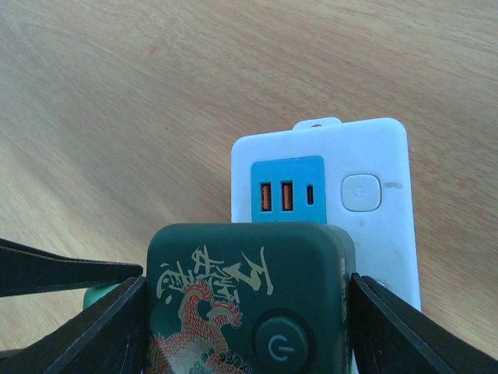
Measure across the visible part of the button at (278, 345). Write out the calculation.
Real span ≈ 1.2 cm
Opposite edges: (255, 345), (308, 345)
Span in the image = 308 - 255 = 53 px
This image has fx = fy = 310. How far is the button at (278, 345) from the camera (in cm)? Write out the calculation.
Depth = focal length × real span / span in the image = 310 × 1.2 / 53 = 7.0 cm
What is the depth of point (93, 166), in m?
0.227
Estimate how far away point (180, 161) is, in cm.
19.7
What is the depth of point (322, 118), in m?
0.155
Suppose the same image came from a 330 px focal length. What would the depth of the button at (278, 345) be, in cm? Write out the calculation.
Depth = focal length × real span / span in the image = 330 × 1.2 / 53 = 7.5 cm
